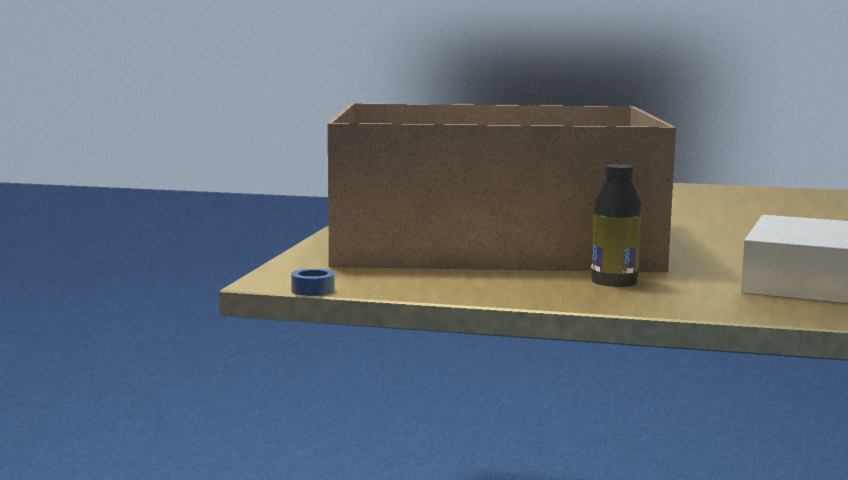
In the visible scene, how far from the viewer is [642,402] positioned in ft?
9.52

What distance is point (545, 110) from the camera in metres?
1.55

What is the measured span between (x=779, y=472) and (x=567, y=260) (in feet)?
4.65

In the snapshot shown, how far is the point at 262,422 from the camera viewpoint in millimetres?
2735

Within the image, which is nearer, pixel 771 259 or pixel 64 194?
pixel 771 259

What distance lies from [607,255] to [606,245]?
11mm

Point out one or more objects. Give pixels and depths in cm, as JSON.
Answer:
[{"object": "bottle", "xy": [616, 229], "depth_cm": 120.6}]

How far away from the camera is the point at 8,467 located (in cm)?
245.0

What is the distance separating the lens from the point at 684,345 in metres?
1.09

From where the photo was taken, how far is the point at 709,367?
10.497 ft

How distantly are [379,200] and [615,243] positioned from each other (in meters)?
0.28

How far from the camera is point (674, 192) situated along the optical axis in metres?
1.89

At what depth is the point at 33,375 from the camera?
3073 millimetres

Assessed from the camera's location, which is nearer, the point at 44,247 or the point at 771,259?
the point at 771,259

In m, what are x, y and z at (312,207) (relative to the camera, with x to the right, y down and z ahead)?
(-0.589, -0.172, 5.807)

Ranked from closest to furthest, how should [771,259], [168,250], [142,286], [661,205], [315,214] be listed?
[771,259] → [661,205] → [142,286] → [168,250] → [315,214]

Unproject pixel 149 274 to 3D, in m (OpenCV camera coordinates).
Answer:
(-1.068, 0.134, 4.278)

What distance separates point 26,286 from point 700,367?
244.6 cm
